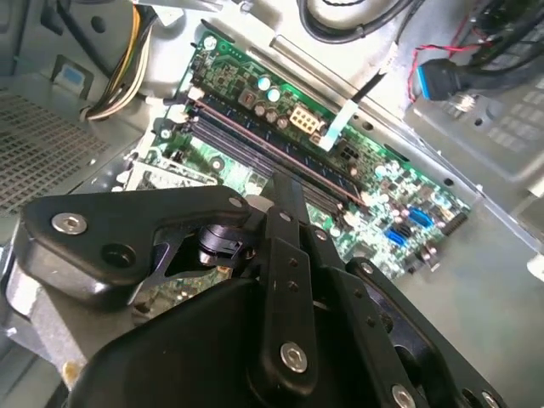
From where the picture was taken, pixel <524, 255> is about 0.220 meters away.
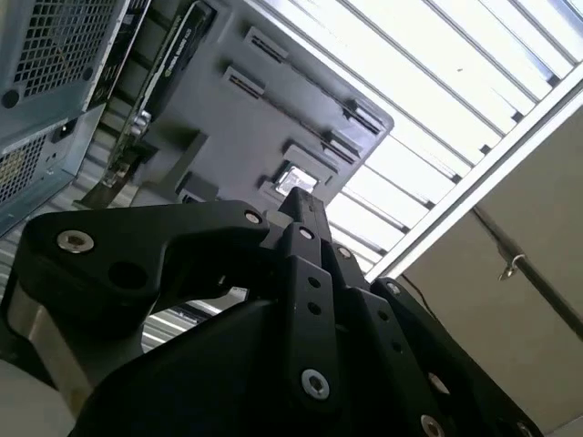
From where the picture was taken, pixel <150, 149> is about 0.355 meters away.
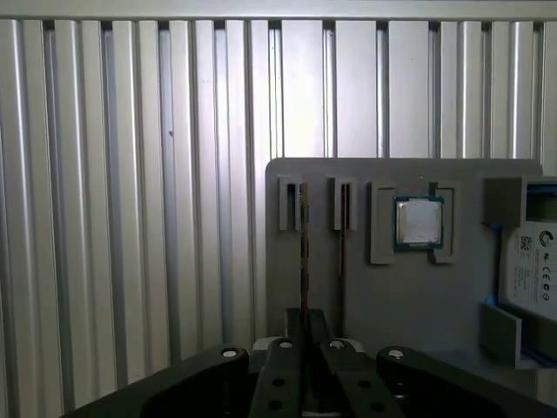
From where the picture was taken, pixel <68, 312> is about 0.251 meters away.
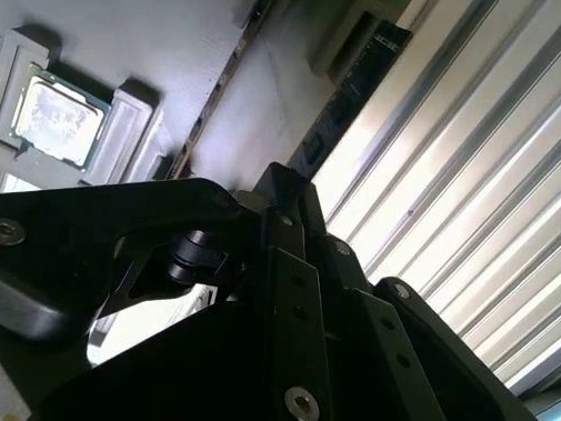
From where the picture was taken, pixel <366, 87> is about 0.140 meters away.
